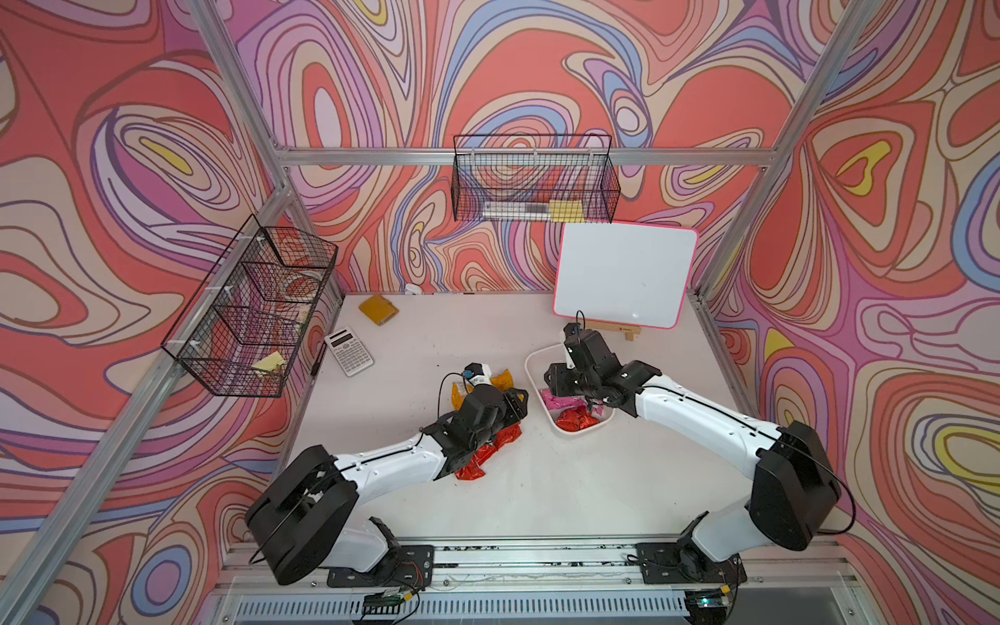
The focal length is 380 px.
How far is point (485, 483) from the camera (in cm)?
85.9
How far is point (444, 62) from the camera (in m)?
0.792
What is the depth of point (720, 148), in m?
0.919
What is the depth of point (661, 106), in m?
0.855
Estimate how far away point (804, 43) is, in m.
0.758
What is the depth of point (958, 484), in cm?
56.1
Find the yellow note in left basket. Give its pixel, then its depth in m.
(273, 362), 0.725 m
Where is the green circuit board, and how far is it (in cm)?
(386, 602), 71.5 cm
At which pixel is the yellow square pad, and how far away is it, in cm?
(380, 310), 118.0 cm
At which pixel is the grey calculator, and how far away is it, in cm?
(347, 349), 106.9 cm
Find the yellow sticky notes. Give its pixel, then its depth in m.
(563, 210), 0.836 m
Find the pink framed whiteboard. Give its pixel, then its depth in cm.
(624, 274), 102.7 cm
